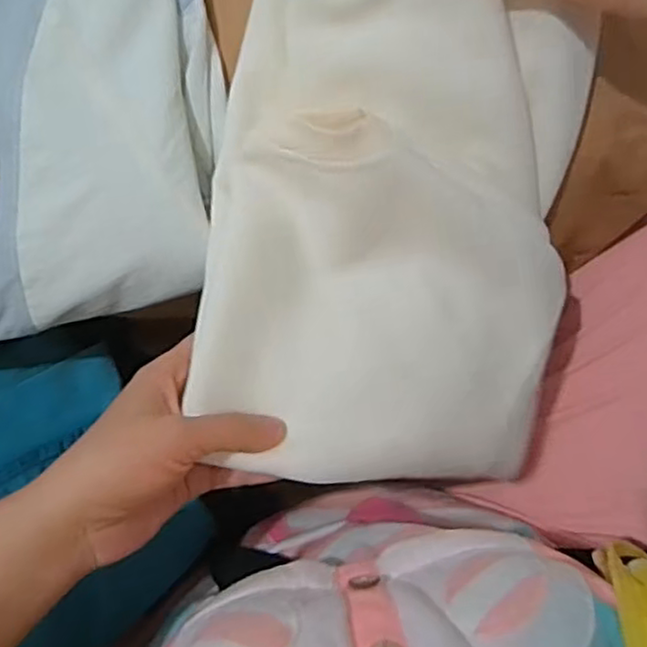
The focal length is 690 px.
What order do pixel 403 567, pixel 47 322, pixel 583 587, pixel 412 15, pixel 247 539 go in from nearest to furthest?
pixel 583 587
pixel 403 567
pixel 412 15
pixel 47 322
pixel 247 539

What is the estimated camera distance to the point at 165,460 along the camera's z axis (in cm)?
32.3

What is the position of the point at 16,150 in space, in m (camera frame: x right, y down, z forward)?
(-0.174, -0.099, 0.385)

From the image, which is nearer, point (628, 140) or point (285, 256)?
point (285, 256)

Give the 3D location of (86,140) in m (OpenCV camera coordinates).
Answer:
(-0.135, -0.104, 0.386)

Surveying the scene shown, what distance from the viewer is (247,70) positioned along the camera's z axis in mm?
400

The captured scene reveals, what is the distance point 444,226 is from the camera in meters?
0.391

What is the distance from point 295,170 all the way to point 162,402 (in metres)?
0.143

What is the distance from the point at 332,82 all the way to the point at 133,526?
10.02 inches

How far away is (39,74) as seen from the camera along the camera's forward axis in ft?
1.264

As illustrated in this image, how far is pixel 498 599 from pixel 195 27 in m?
0.346

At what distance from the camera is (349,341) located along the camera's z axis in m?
0.379

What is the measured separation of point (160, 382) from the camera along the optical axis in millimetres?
351

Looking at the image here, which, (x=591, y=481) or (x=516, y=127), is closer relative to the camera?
(x=516, y=127)

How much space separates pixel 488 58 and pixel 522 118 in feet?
0.139

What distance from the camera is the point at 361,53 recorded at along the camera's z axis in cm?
37.5

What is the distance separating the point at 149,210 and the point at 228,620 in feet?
0.732

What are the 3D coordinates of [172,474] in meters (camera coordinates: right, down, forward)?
(-0.071, 0.072, 0.326)

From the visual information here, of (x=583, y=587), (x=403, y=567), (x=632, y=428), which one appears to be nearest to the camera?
(x=583, y=587)

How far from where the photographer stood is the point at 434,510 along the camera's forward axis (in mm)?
479

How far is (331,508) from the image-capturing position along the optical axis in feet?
1.598

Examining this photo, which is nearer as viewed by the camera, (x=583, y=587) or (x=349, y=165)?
(x=583, y=587)

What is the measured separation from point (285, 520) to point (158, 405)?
17.3cm
